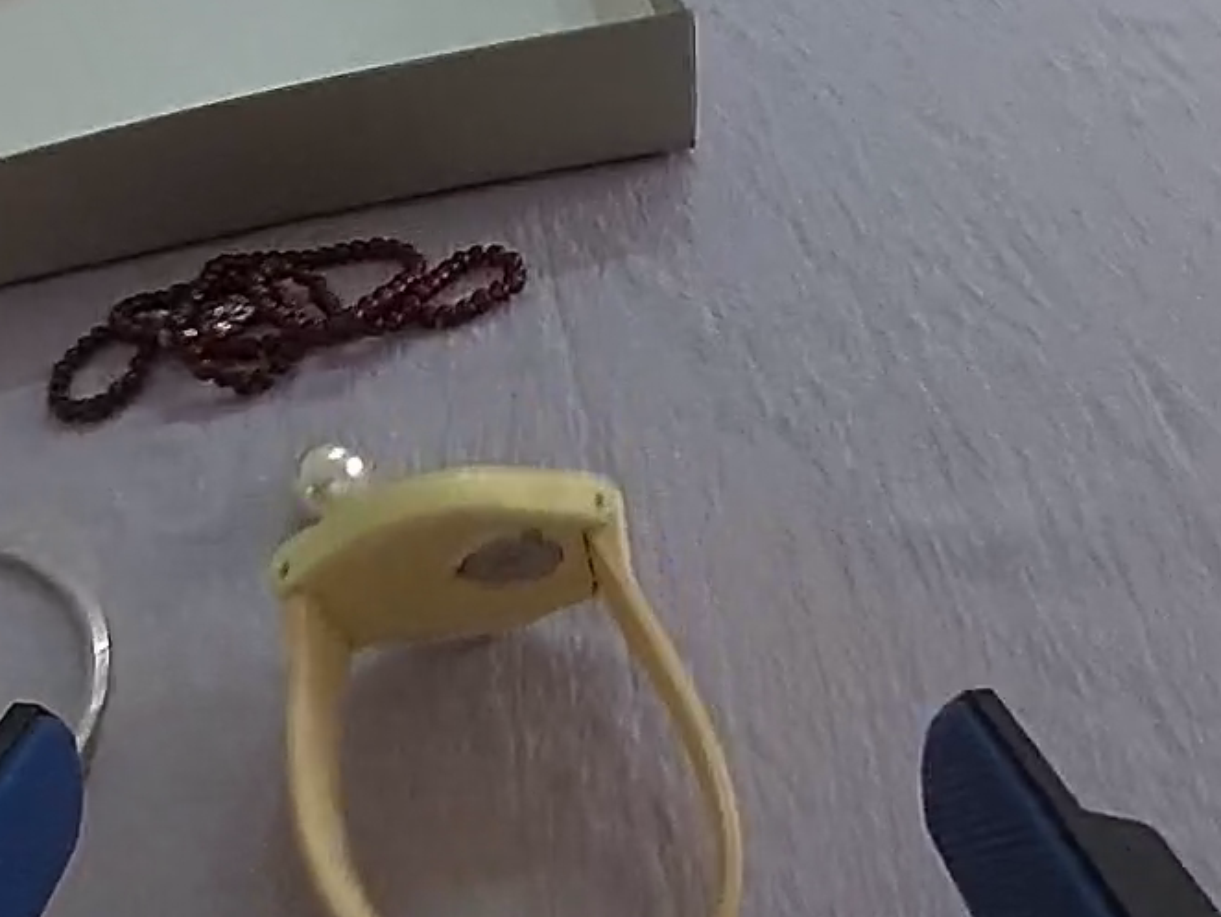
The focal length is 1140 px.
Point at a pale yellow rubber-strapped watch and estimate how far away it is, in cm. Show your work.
Location: (458, 552)
Edge pixels: (289, 764), (728, 766)
Size in pixels = √((728 - 289)² + (766 - 764)²) = 439 px
Actual size ≈ 5.5 cm
Distance = focal length · actual size / size in pixels = 1140 · 5.5 / 439 = 14.3 cm
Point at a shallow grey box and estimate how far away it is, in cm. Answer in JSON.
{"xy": [570, 95], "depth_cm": 23.3}
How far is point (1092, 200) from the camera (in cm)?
22.3
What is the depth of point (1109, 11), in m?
0.278
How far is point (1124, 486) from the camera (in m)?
0.172
